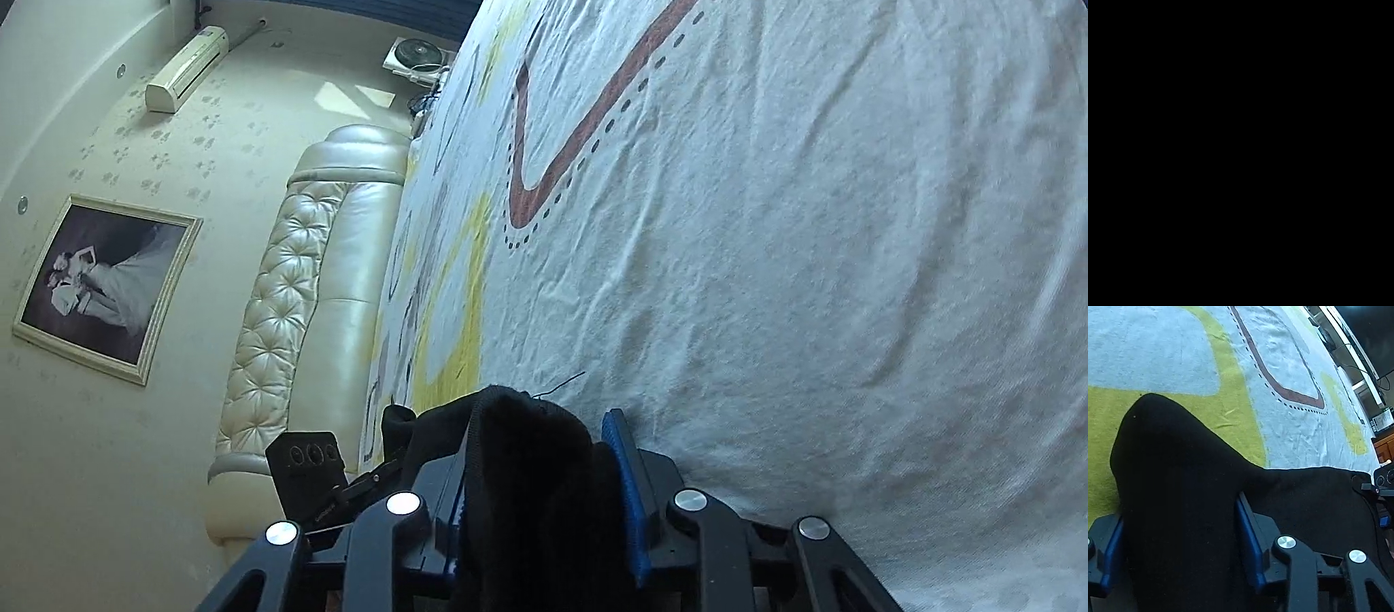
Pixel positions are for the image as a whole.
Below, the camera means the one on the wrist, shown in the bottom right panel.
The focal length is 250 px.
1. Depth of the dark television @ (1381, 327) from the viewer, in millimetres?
1460 mm
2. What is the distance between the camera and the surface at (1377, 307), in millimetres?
1454 mm
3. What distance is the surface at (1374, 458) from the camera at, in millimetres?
704 mm
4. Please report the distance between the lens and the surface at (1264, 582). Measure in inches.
3 in
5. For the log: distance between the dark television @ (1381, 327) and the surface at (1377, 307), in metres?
0.18 m
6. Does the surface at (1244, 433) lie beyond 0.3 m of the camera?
no
